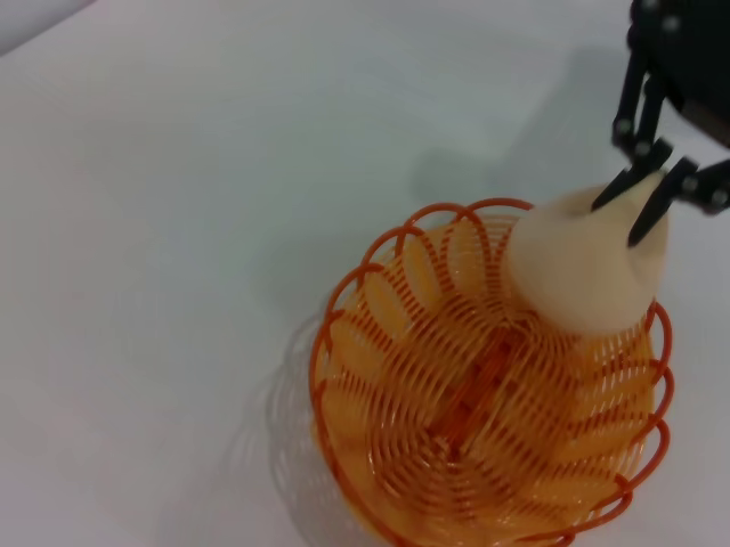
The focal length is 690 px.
### Can you estimate how far the basket at 456,421 is from the point at 228,481?
The distance is about 10.5 centimetres.

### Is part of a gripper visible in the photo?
Yes, at the upper right.

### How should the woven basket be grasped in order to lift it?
Gently pinch its looped rim.

### Quick one: depth of the point at 228,481?
About 30.4 centimetres.

### How far does the point at 565,72 lie from the point of view of this shot?
That's 49.2 centimetres.

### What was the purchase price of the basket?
The photo cannot tell its price.

### From this vantage point, how far off is the basket at 456,421?
Estimated at 31.7 centimetres.

